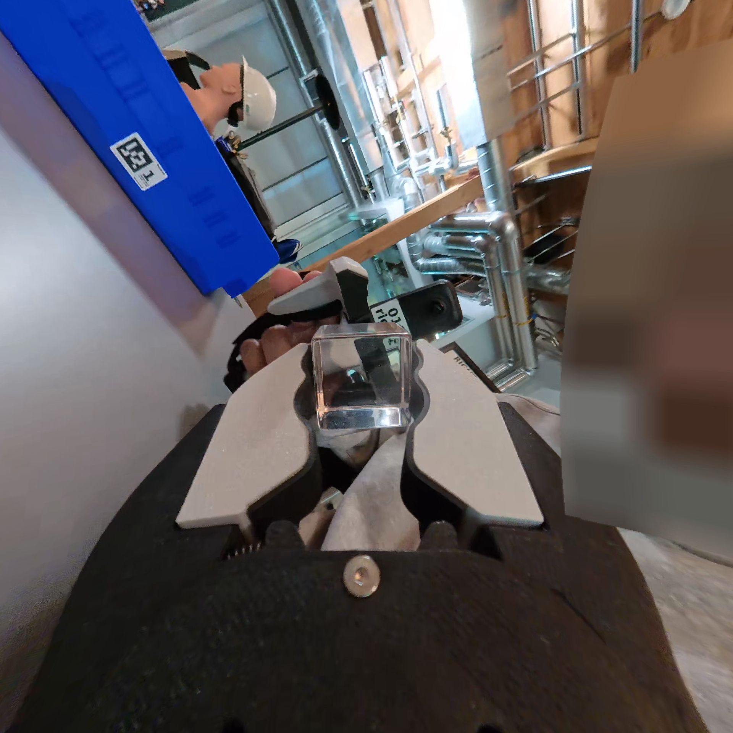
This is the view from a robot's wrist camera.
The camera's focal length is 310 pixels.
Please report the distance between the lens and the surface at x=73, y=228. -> ~0.191 m.
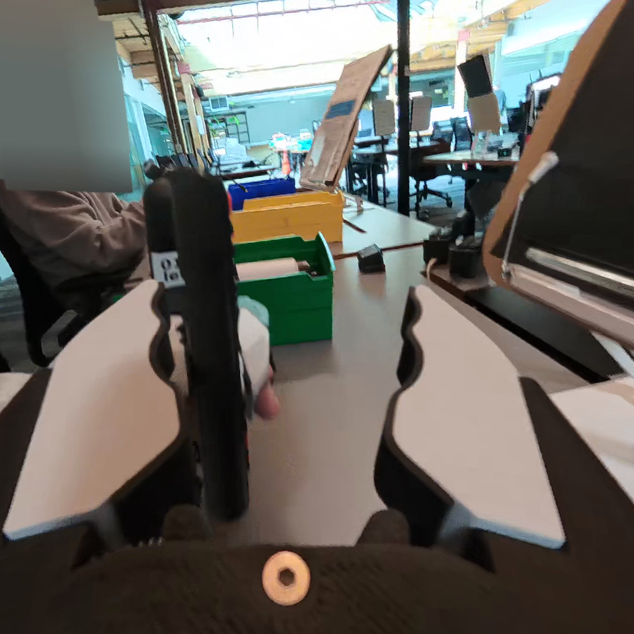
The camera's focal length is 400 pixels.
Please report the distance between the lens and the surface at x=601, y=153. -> ~0.271 m.
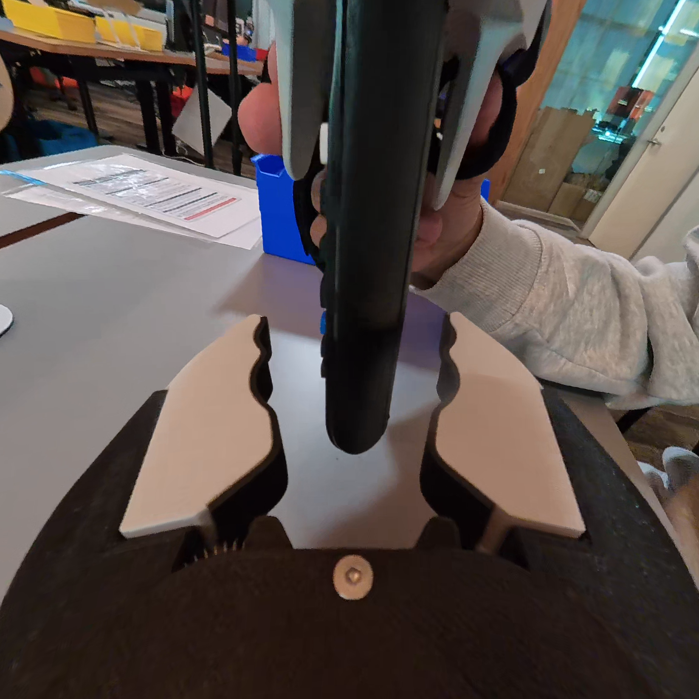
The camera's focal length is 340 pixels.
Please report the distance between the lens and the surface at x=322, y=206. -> ~0.077 m.
